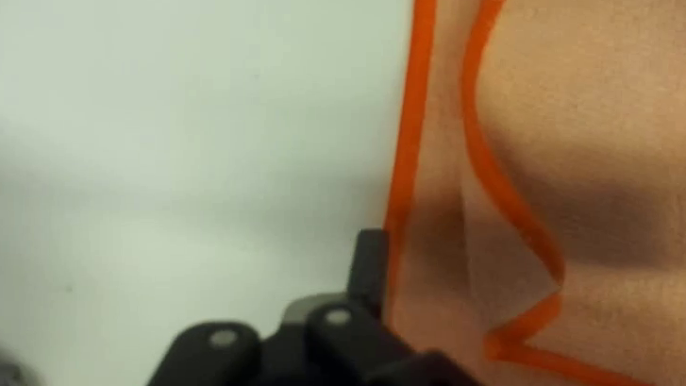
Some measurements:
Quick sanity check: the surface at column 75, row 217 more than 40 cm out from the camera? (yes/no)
no
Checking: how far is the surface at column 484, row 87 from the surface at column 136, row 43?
9.1 cm
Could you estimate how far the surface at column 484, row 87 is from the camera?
17.8 cm
